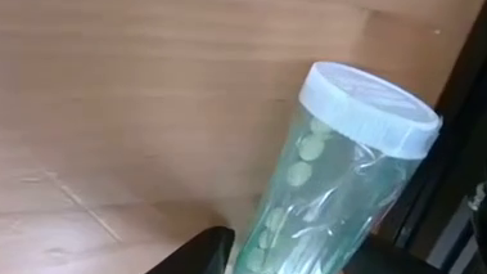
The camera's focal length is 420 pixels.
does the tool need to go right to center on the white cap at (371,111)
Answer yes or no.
Yes
